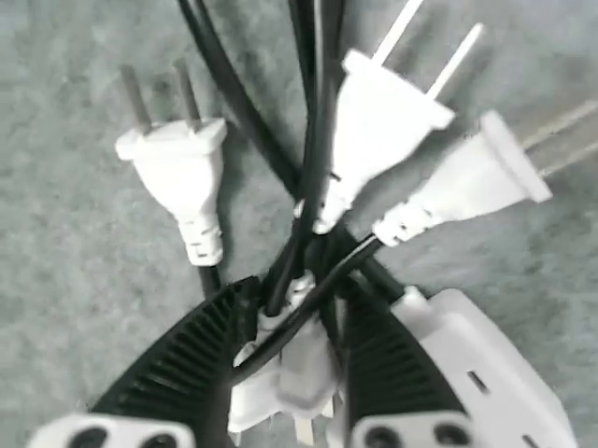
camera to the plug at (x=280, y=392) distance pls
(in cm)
Its depth is about 13.6 cm.
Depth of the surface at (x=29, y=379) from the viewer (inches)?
That's 6.4 in.
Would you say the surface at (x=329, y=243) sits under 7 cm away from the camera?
no
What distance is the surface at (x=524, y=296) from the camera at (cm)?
About 12.1 cm.
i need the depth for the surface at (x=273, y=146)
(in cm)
Around 10.6 cm.
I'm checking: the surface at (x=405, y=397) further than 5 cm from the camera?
yes
